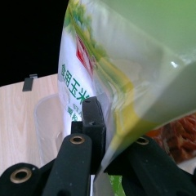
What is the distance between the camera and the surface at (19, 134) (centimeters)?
32.9 cm.

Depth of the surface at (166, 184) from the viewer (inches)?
2.0 in.

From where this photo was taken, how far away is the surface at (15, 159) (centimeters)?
29.6 cm.

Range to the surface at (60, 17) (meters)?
0.784 m.

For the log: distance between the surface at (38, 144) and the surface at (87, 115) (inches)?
6.2 in.

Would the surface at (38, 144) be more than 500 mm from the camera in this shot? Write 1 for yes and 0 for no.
0

